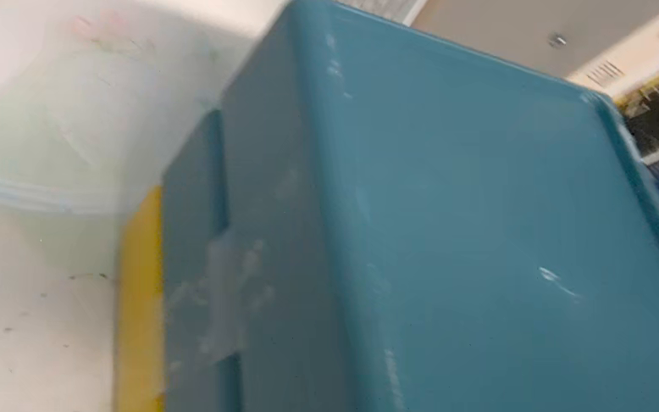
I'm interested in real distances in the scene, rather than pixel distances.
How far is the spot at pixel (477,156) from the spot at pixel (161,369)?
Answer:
6.7 inches
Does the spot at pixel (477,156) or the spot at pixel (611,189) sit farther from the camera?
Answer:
The spot at pixel (611,189)
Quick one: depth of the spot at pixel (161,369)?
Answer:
11.0 inches
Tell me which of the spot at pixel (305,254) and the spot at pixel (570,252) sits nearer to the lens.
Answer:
The spot at pixel (305,254)
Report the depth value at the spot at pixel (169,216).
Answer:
11.9 inches
